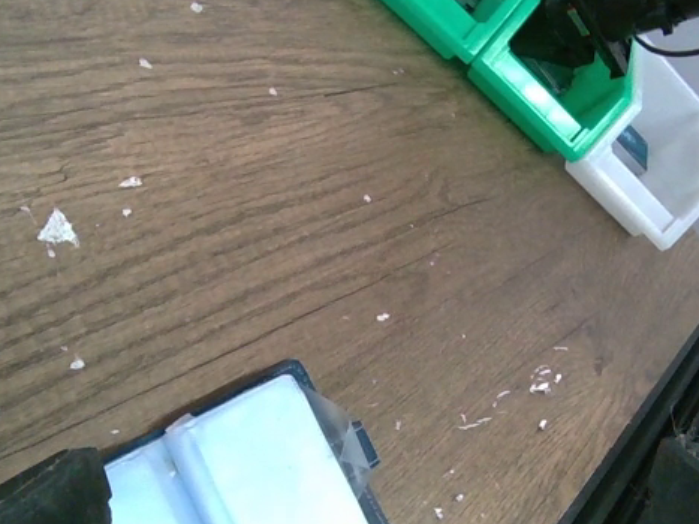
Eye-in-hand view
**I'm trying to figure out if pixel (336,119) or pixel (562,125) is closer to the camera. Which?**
pixel (336,119)

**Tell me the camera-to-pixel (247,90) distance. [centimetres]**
34.6

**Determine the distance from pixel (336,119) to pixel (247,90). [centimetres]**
6.1

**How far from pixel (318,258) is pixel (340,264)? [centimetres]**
1.4

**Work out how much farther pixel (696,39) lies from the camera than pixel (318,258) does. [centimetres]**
30.5

